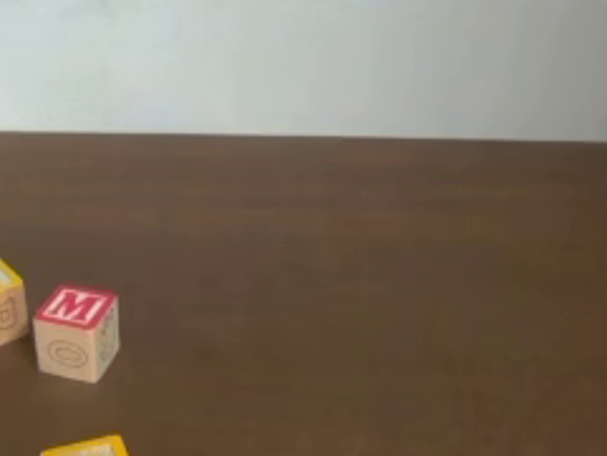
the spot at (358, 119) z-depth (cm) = 62.9
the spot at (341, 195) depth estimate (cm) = 54.7
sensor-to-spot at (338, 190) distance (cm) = 55.4
